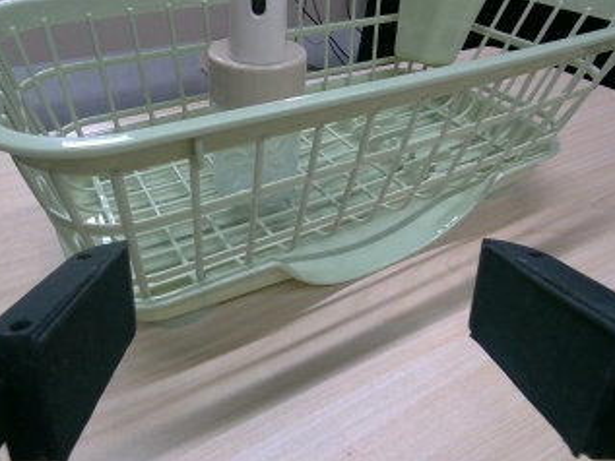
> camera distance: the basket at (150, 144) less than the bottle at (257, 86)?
yes
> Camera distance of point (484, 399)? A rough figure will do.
10 in
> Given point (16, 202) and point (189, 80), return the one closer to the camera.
point (16, 202)
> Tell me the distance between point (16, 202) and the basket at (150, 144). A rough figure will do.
11 in
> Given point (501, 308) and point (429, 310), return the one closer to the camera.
point (501, 308)
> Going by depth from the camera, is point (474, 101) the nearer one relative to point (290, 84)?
no
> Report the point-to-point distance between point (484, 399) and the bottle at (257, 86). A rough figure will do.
9 in
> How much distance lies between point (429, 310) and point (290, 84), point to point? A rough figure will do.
7 in
